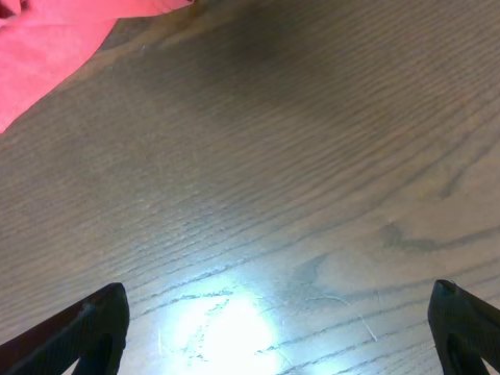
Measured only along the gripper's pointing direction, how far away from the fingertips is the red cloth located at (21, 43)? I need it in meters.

0.174 m

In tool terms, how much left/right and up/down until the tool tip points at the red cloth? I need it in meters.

Left: 0.174 m, up: 0.065 m

